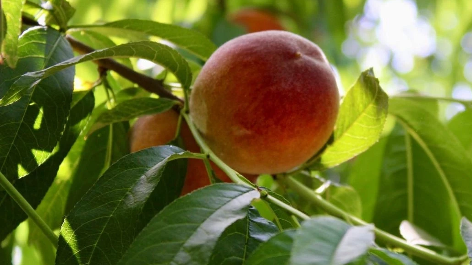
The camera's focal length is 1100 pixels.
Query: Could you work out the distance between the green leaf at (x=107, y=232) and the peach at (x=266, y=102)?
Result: 0.107 m.
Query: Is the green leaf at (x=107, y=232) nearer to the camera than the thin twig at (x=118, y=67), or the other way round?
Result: The green leaf.
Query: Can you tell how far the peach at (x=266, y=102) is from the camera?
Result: 0.528 m.
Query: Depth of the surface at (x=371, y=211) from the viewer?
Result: 0.664 m.
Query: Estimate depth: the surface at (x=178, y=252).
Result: 0.418 m.
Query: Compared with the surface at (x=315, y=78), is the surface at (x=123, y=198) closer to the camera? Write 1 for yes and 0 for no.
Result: 1
